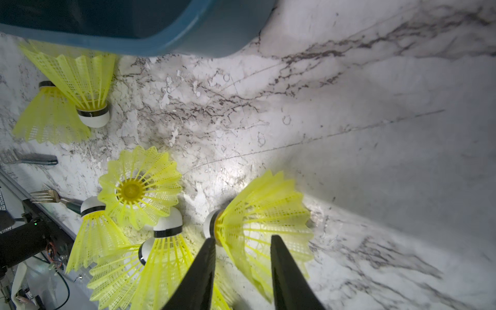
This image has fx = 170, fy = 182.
In this shot, the vertical image direction of the pinched shuttlecock at (142, 188) with respect to the neon yellow-green plastic shuttlecock at (116, 273) is up.
In image terms, to be aligned with the gripper, the pinched shuttlecock at (142, 188) must travel to the right.
To avoid the neon yellow-green plastic shuttlecock at (116, 273), the gripper should sidestep right.
